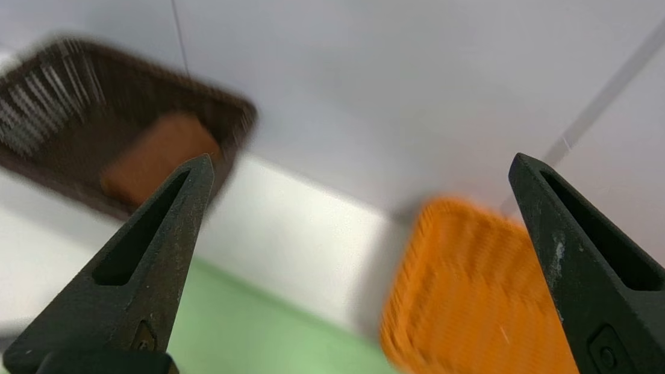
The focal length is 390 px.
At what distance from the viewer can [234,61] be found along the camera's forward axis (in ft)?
1.402

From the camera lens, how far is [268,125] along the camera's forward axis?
0.486 m

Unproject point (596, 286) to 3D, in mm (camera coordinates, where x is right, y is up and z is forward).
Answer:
(52, -20, 78)

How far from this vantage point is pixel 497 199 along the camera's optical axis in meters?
0.420

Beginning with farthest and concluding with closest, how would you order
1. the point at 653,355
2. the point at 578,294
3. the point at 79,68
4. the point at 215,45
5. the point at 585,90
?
the point at 79,68
the point at 215,45
the point at 585,90
the point at 578,294
the point at 653,355

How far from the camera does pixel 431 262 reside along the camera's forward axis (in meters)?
0.468

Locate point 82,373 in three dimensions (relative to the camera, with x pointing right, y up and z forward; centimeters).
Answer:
(-3.5, -2.6, 5.4)

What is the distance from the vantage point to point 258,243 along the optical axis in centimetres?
47.7

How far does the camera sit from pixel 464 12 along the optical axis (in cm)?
29.4

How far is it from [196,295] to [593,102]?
41.5cm

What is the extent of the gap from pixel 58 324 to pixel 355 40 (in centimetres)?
33.2

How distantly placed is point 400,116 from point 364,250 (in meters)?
0.180

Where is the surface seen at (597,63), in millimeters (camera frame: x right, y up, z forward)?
(192, 89, 283)

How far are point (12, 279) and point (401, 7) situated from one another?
47.7cm

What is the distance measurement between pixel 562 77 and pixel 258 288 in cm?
35.0

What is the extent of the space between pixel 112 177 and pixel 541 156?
43.5 cm

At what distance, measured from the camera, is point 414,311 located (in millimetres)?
436

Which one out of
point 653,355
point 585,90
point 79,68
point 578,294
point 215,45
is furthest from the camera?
point 79,68

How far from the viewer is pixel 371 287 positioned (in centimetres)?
46.0

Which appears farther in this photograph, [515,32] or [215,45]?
[215,45]

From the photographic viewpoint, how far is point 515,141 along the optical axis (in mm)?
360

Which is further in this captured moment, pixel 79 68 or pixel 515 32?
pixel 79 68

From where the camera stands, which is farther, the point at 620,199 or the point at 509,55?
the point at 620,199
